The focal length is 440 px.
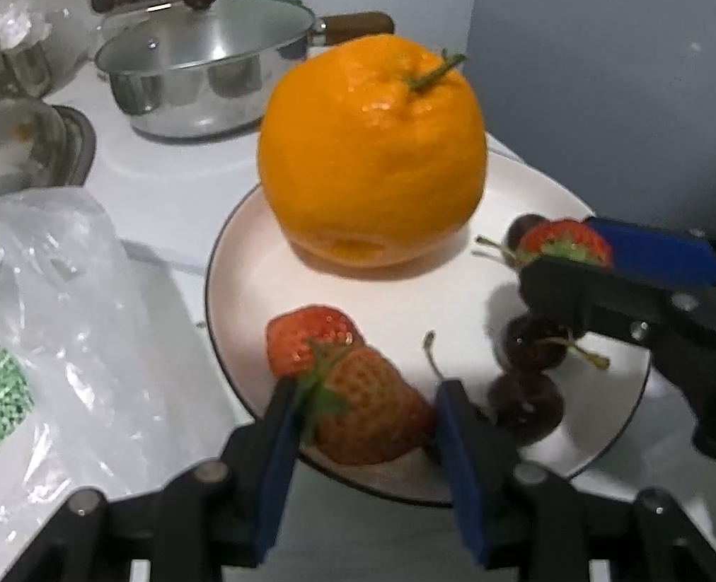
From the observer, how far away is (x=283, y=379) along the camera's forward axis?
0.114 m

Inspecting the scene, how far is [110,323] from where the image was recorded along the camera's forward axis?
12.1 cm

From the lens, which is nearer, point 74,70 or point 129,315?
point 129,315

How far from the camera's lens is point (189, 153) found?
271mm

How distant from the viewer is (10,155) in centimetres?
21.7

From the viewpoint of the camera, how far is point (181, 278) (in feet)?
0.664

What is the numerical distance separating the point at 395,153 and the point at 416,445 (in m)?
0.087

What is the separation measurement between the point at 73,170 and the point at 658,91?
0.475 meters

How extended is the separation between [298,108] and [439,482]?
5.14 inches

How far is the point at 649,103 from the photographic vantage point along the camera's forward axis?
29.7 centimetres

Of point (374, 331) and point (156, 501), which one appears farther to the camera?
point (374, 331)

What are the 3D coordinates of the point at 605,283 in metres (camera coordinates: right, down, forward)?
(0.064, -0.002, 0.099)

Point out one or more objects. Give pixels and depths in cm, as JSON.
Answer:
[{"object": "loose strawberry", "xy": [313, 333], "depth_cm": 13.9}, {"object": "lidded steel pot", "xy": [206, 75], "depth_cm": 23.2}, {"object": "white plate", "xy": [228, 266], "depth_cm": 17.1}, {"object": "pale strawberry", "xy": [369, 421], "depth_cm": 10.1}]

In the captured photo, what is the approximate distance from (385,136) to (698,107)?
0.318 meters

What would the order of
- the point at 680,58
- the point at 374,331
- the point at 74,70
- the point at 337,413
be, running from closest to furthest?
the point at 337,413 < the point at 374,331 < the point at 680,58 < the point at 74,70

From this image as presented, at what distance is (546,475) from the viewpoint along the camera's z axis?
74mm

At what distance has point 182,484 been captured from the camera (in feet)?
0.236

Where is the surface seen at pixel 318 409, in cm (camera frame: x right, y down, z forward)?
(-1.0, 2.9, 10.3)
